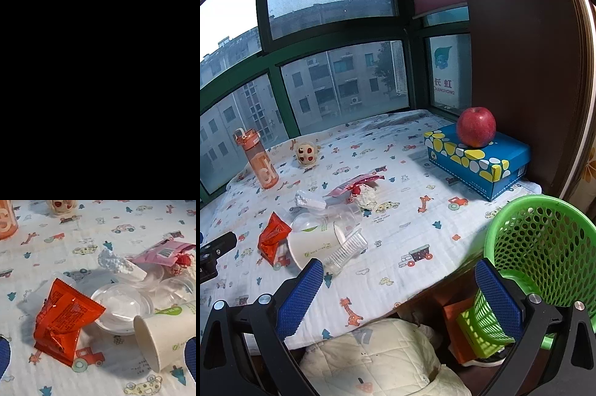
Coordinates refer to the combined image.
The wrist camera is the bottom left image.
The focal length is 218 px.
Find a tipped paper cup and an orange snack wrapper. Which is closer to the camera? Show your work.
Tipped paper cup: at (173, 330), depth ≈ 22.4 cm
Orange snack wrapper: at (66, 321), depth ≈ 27.4 cm
Depths: 22.4 < 27.4
Closer: tipped paper cup
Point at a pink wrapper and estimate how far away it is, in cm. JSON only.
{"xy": [161, 254], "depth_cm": 34.5}
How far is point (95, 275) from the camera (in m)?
0.38
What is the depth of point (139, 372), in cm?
25.7
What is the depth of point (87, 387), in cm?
24.5
